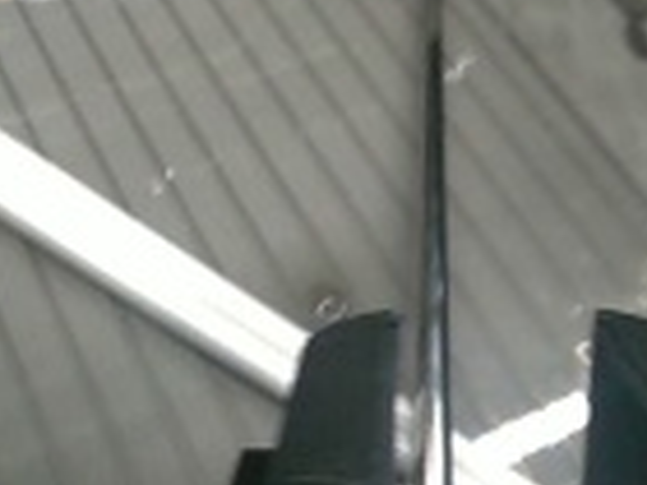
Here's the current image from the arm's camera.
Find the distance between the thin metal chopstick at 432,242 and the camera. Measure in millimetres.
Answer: I'd say 204 millimetres.
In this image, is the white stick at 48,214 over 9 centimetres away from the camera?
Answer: Yes
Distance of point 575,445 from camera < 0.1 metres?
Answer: No
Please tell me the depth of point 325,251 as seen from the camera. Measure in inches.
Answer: Estimated at 8.0 inches.
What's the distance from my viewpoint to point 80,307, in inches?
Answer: Looks like 7.7 inches.
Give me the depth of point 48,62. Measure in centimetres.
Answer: Looks like 23.2 centimetres.
